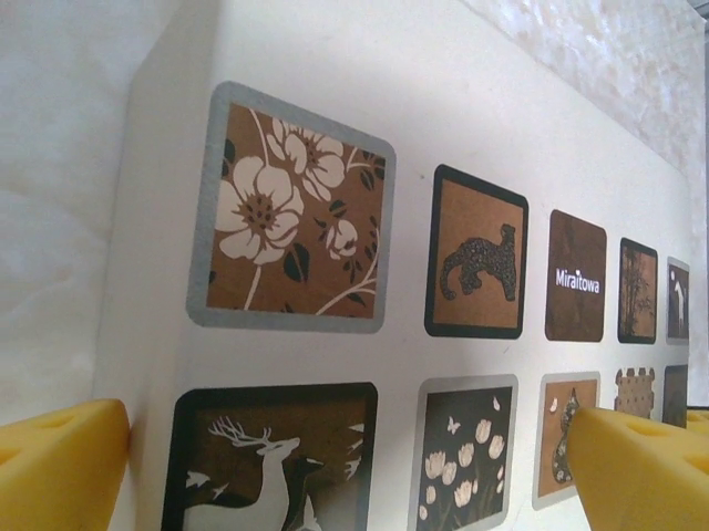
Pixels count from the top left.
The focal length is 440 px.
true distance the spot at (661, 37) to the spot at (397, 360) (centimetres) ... 53.5
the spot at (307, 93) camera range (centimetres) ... 8.1
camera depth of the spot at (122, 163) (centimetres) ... 13.2
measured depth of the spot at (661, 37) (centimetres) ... 44.1
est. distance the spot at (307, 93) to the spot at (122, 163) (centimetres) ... 8.0
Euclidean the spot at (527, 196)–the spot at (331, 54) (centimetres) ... 6.8
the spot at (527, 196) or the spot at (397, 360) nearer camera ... spot at (397, 360)
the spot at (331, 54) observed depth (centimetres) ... 8.5
